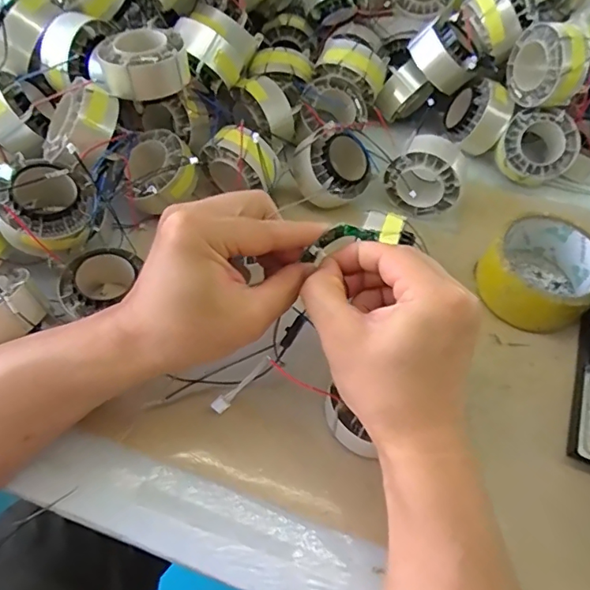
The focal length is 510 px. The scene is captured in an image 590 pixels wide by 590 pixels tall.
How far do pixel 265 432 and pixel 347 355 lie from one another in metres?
0.127

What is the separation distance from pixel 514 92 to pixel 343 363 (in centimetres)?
35.3

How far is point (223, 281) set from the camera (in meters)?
0.269

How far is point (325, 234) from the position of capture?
1.023 ft

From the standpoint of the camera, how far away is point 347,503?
0.361 meters

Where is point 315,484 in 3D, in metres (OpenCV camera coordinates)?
(0.014, 0.135, 0.365)

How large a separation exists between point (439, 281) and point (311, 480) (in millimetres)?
184

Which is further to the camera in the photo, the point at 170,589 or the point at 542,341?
the point at 170,589

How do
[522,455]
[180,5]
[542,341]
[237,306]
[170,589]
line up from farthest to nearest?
[170,589]
[180,5]
[542,341]
[522,455]
[237,306]

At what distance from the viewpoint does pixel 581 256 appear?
1.372 ft

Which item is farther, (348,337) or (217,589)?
(217,589)

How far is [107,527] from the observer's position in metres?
0.314

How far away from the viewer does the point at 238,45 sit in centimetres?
45.8

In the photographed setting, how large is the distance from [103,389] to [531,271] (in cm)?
34.7

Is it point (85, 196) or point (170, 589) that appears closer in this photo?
point (85, 196)

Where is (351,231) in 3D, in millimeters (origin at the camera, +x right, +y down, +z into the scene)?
(35, -41, 324)

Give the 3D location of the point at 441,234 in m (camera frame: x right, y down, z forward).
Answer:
(0.129, -0.054, 0.455)

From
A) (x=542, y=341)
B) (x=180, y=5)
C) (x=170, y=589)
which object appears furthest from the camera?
(x=170, y=589)

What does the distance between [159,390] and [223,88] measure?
0.266 m

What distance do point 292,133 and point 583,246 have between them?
0.873 feet

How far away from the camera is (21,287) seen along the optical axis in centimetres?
33.3

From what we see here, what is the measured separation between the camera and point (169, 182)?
40.5 centimetres

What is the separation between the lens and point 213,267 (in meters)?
0.265
